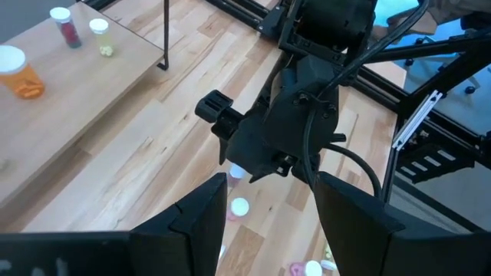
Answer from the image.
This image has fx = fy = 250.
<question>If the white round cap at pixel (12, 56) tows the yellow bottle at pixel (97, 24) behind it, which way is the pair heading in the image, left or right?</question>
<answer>left</answer>
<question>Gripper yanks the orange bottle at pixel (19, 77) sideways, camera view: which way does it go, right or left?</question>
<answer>right</answer>
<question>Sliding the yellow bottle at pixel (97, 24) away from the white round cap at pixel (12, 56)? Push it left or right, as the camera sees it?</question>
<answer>right</answer>
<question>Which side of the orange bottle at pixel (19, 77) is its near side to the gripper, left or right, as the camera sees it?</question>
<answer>right</answer>
